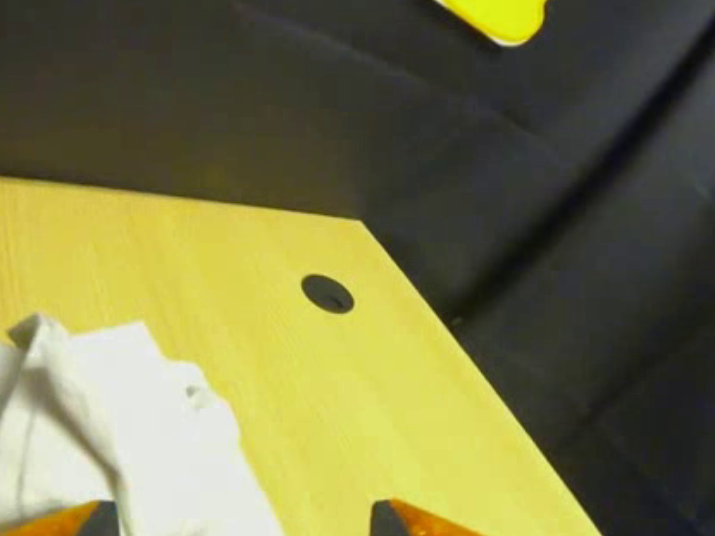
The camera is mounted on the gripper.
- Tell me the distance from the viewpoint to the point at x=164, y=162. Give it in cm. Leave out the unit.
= 43.4
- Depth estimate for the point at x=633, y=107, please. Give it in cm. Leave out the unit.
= 58.9
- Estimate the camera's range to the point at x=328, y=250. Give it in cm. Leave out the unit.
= 56.4
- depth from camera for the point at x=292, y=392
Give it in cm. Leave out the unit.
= 39.3
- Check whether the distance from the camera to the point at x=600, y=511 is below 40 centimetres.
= Nope
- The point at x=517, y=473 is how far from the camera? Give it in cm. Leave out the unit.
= 46.3
